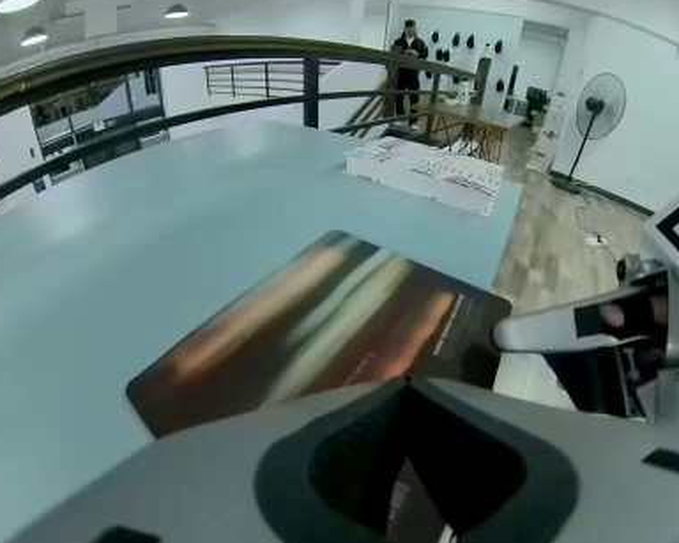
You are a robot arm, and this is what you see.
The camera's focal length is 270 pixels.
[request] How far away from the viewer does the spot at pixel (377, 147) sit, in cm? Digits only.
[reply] 43.4
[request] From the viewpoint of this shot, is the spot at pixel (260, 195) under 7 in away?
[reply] No
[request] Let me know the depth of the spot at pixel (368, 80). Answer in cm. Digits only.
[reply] 306.7
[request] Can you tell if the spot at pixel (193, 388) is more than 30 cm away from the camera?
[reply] No
